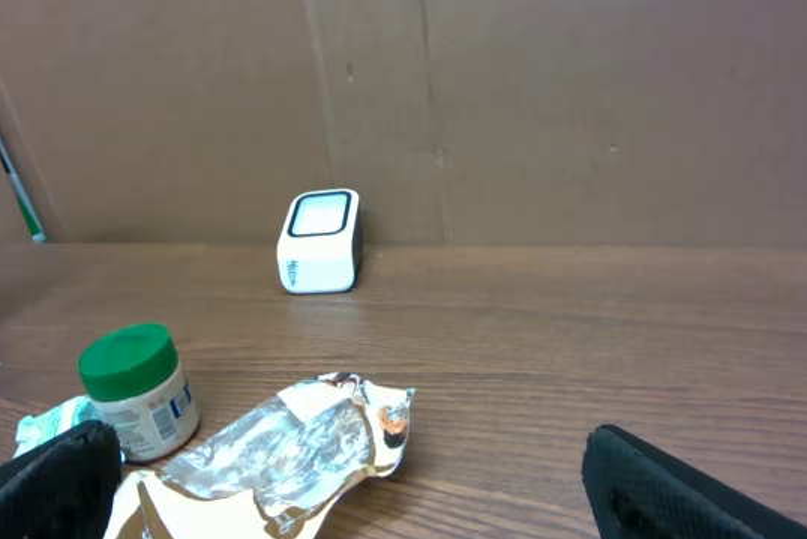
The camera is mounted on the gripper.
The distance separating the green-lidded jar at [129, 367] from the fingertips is 28.1 cm.
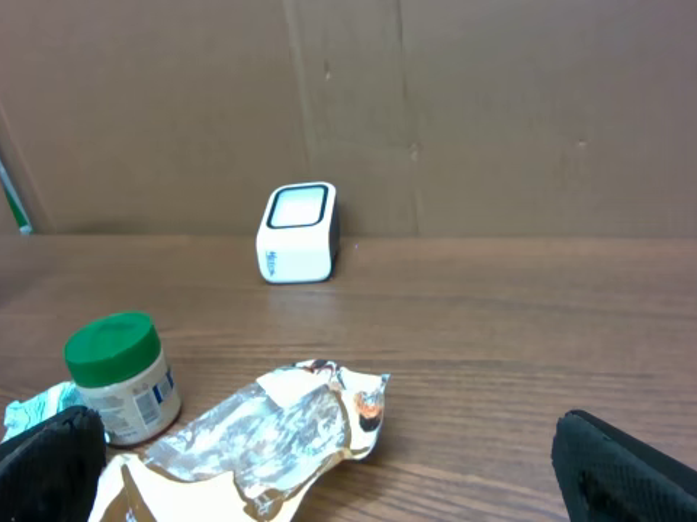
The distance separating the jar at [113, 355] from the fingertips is 27.9 cm.
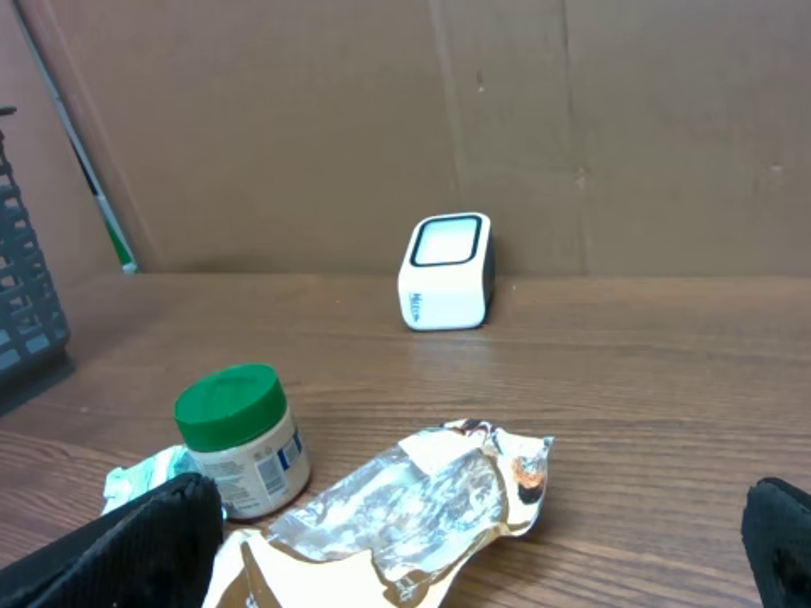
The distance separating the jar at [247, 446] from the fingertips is 28.2 cm.
